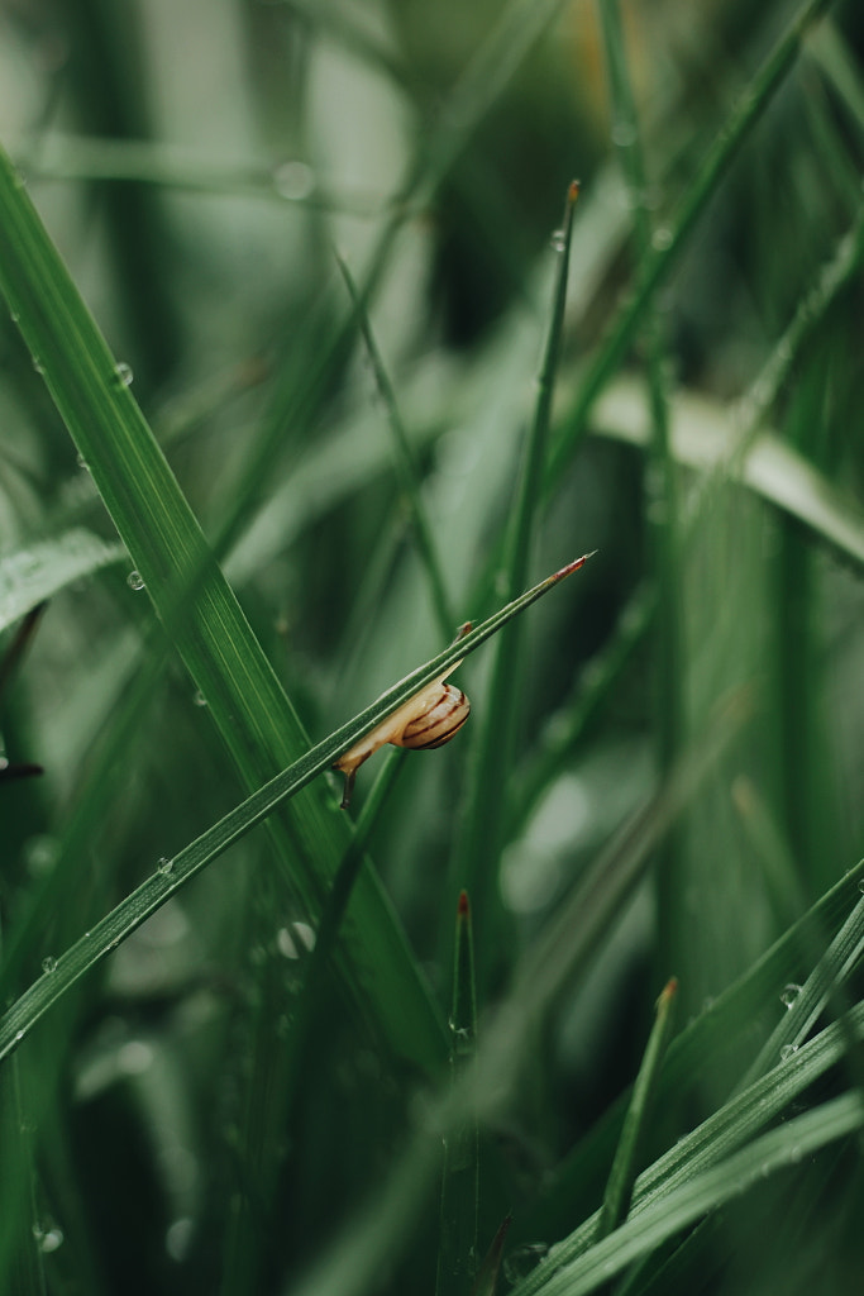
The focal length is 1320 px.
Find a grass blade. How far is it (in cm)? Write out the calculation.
Pixel: (505, 654)
Endpoints: (480, 978), (571, 187)
Apparent size = sqrt((571 - 480)^2 + (978 - 187)^2) = 796 px
Actual size ≈ 8.5 cm
Depth = focal length * actual size / apparent size = 1320 * 8.5 / 796 = 14.1 cm
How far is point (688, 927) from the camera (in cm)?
15.7
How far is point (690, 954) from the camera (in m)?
0.16
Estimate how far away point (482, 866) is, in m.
0.14
